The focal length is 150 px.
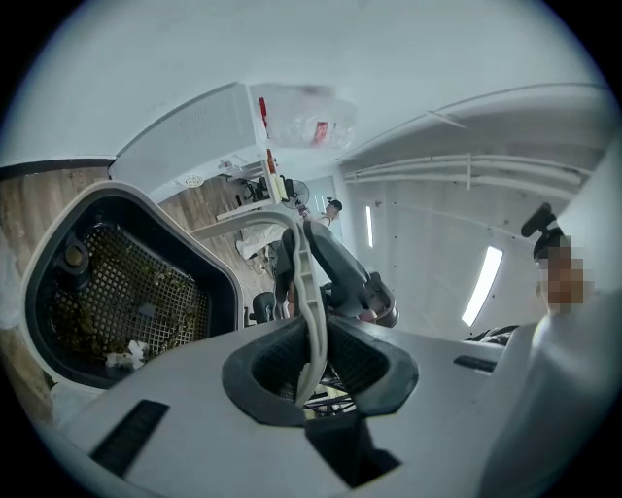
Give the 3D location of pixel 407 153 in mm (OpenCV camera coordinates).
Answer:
(1428, -1420, 1732)

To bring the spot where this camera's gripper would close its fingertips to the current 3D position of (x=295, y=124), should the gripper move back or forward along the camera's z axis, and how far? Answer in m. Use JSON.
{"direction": "forward", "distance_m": 0.383}

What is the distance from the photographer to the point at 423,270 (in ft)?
9.194

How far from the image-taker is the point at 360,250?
4296mm

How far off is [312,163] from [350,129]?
2.336m

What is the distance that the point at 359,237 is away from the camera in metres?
4.168

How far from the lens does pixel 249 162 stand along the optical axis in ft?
2.133

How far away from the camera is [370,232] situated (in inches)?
146.29

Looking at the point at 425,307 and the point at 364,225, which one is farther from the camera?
the point at 364,225

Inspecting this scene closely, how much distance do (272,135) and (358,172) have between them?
3042 millimetres

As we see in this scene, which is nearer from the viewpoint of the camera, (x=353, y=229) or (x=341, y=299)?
(x=341, y=299)

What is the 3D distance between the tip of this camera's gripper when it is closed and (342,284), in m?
0.045

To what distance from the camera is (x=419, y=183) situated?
7.772 feet

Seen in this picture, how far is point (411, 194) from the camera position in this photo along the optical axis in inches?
103.52

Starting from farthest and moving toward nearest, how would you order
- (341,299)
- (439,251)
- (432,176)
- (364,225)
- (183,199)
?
(364,225) > (439,251) > (432,176) > (183,199) > (341,299)

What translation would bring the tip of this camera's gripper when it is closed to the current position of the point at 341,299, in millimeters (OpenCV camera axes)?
(26, 4, 49)

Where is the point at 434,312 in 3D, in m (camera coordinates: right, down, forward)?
(2.750, 1.440, 2.559)

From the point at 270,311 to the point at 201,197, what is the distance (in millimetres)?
1328

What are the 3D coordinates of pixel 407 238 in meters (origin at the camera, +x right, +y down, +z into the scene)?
(2.243, -0.225, 3.079)

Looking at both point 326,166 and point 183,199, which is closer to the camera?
point 183,199

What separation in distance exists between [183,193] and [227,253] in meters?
0.812

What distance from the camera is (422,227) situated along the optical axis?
261.1cm

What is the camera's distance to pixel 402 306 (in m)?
3.617

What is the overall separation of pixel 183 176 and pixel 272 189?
1.028m

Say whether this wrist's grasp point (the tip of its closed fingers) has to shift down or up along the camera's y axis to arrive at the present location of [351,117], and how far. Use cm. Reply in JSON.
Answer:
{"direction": "up", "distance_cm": 66.9}

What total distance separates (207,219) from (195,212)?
191 millimetres

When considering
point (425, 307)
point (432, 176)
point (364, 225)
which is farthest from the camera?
point (364, 225)
